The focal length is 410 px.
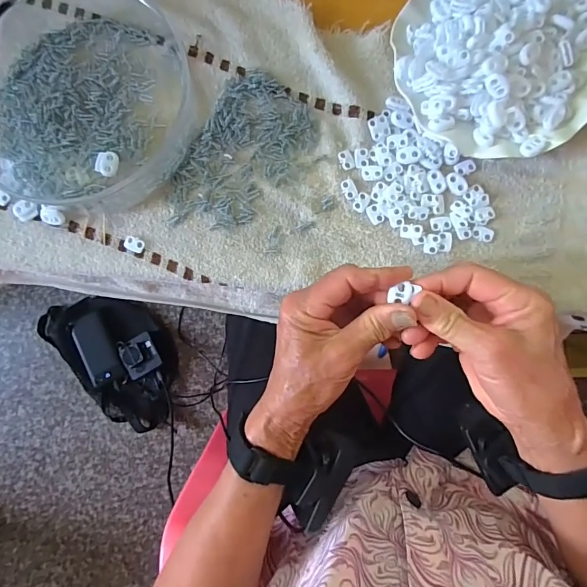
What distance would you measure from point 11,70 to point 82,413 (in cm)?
70.7

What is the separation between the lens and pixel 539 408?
10.36 inches

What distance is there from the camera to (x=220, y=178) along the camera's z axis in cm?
37.6

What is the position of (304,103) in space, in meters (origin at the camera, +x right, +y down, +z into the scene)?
(0.010, -0.180, 0.377)

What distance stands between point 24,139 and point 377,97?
33.0 centimetres

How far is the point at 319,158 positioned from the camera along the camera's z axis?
37.7cm

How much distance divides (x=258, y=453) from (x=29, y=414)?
78.6cm

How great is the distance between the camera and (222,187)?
37.6cm

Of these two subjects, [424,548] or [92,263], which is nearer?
[424,548]

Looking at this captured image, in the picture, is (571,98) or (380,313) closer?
(380,313)

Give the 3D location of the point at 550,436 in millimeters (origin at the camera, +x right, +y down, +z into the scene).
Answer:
(160, 89, 270)

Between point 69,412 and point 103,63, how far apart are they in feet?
2.450

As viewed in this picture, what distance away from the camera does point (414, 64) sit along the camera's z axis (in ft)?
1.125

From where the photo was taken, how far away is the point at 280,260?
0.380m

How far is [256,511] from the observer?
1.058 ft

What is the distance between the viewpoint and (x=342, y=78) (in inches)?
14.36

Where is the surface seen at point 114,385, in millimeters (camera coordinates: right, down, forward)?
(-366, 186, 838)

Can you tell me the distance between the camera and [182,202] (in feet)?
1.234

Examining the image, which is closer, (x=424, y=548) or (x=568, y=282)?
(x=424, y=548)

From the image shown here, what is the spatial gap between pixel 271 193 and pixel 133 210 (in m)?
0.131
